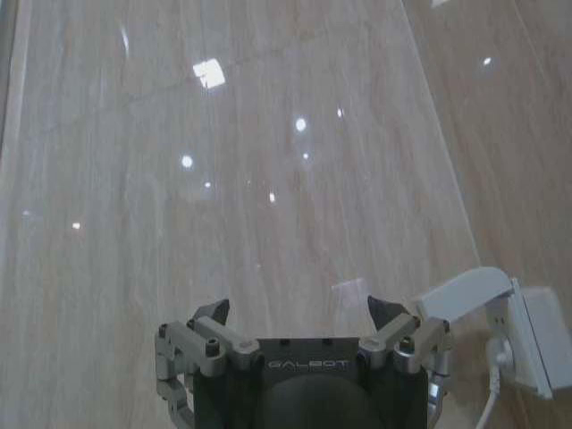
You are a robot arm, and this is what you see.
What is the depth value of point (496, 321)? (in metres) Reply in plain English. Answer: In camera coordinates, point (496, 321) has a depth of 0.382 m.
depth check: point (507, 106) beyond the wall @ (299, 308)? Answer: no
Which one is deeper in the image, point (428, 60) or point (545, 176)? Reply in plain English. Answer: Of point (545, 176) and point (428, 60), the one with the larger depth is point (428, 60).
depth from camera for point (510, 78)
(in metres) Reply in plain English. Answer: Measured from the camera, point (510, 78) is 0.361 m away.
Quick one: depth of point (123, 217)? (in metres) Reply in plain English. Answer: Along the camera's viewing axis, point (123, 217) is 0.628 m out.
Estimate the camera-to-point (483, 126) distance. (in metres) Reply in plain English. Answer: Point (483, 126) sits 0.428 m from the camera.
